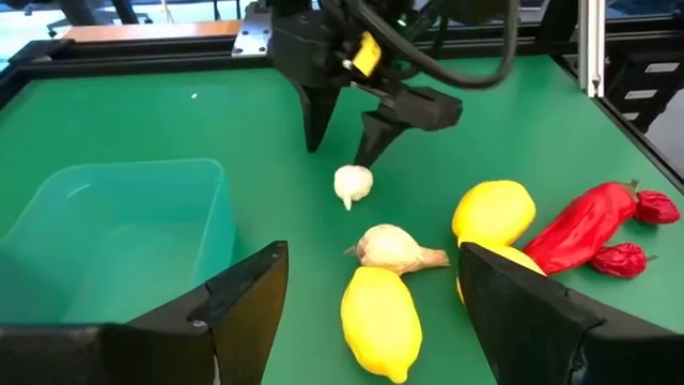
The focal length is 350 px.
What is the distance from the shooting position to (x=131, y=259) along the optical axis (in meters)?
0.271

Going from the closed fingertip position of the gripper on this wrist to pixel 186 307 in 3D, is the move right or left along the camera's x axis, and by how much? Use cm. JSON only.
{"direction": "left", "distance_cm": 3.9}

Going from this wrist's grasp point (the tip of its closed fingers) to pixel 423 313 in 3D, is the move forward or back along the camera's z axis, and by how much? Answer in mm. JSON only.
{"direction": "forward", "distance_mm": 131}

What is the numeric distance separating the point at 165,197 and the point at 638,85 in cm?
63.7

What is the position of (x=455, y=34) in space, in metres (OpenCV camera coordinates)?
(0.157, -0.229, 0.489)

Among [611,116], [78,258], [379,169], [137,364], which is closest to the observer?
[137,364]

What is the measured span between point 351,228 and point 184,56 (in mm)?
363

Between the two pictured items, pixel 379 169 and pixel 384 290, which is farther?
pixel 379 169

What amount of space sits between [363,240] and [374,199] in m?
0.069

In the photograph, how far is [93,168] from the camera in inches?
10.02

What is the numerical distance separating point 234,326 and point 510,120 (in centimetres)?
39.3

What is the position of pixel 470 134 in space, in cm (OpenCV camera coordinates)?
(13.4, -6.6, 36.8)

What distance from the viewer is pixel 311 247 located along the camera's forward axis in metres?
0.278

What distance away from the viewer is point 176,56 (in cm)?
47.2

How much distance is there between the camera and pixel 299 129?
378 mm

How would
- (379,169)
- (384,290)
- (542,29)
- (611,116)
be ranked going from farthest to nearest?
(542,29) → (611,116) → (379,169) → (384,290)

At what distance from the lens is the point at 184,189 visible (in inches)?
10.64

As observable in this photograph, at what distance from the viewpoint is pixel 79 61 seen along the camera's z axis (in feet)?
1.539

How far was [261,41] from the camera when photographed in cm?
47.6

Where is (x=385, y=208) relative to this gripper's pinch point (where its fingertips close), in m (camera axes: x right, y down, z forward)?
(0.025, -0.009, 0.194)

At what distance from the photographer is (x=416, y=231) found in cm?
28.7

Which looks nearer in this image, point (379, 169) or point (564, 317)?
point (564, 317)

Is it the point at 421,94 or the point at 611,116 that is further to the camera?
the point at 611,116

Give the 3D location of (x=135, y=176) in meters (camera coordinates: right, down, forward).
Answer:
(-0.159, -0.014, 0.261)

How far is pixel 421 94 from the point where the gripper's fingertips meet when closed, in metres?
0.159

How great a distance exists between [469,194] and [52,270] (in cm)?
30.7

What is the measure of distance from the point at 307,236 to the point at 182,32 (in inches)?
16.73
